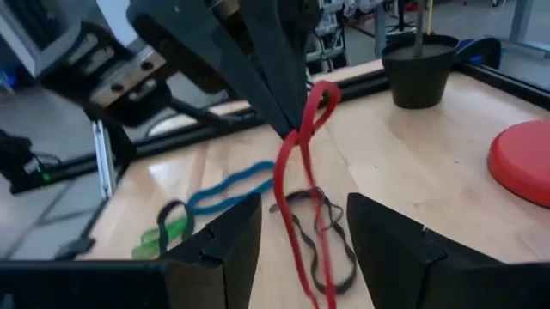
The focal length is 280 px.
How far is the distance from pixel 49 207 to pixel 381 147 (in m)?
2.76

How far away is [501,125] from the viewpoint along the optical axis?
1.286 ft

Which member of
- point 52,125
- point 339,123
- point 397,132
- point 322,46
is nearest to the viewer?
point 397,132

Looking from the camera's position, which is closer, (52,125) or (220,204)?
(220,204)

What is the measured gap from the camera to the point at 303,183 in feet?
1.31

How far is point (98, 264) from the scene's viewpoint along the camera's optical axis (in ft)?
0.12

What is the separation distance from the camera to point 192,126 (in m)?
0.62

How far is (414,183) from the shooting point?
1.139 ft

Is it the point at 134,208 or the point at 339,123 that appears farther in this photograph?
the point at 339,123

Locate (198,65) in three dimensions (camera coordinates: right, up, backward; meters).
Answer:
(-0.037, 0.043, -0.133)

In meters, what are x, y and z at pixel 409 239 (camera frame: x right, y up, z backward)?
(0.032, -0.021, -0.068)

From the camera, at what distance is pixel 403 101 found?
485mm

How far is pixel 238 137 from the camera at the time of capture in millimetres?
567

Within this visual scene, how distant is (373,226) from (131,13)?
0.388ft

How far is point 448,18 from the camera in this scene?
3.15 meters

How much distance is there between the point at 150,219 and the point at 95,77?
1.084 feet

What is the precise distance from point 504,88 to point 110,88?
0.57 m

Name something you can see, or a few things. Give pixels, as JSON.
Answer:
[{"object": "orange-red rubber band", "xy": [301, 163]}]
